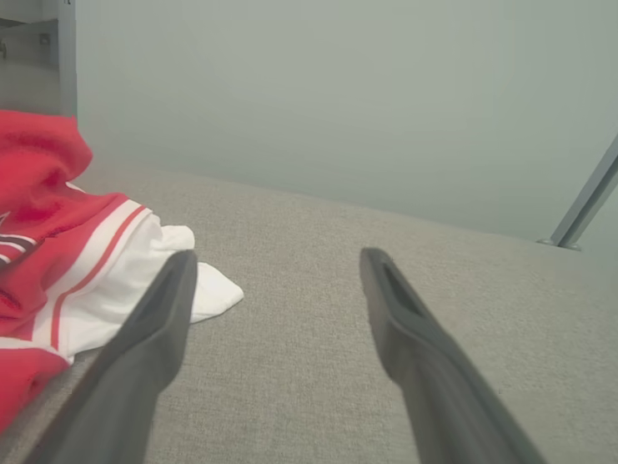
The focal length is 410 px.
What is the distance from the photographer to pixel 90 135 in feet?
2.304

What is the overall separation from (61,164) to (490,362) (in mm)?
306

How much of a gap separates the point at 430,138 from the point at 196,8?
43.6 cm

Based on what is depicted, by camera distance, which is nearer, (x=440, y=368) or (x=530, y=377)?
(x=440, y=368)

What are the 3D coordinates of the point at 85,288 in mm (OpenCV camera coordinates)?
(-119, 30, 212)

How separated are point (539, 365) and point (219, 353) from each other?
229 mm

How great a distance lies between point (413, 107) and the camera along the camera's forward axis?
69.8 centimetres

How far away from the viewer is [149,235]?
0.852ft

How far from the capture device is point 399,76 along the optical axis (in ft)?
2.199

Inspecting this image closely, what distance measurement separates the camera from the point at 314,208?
0.442 meters

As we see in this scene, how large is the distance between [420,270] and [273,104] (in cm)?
43.2

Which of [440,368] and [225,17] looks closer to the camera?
[440,368]

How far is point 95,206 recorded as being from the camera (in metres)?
0.235

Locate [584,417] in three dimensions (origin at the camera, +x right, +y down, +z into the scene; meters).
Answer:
(0.180, 0.122, 0.273)

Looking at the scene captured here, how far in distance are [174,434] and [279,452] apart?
0.052m

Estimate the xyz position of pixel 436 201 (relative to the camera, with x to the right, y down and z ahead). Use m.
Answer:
(0.241, -0.058, 0.795)

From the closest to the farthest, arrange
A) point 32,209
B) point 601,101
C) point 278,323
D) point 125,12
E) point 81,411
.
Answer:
point 81,411
point 32,209
point 278,323
point 125,12
point 601,101

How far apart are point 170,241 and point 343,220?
0.199m

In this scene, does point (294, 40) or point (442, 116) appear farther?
point (442, 116)

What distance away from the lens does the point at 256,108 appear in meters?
0.690

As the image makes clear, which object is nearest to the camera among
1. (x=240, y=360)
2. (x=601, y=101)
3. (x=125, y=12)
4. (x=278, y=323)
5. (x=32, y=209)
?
(x=32, y=209)

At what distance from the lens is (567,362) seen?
31.5cm

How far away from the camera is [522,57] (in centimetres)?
66.1
